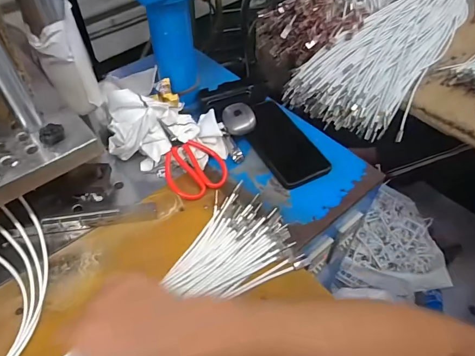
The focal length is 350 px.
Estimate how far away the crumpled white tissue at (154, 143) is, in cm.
51.0
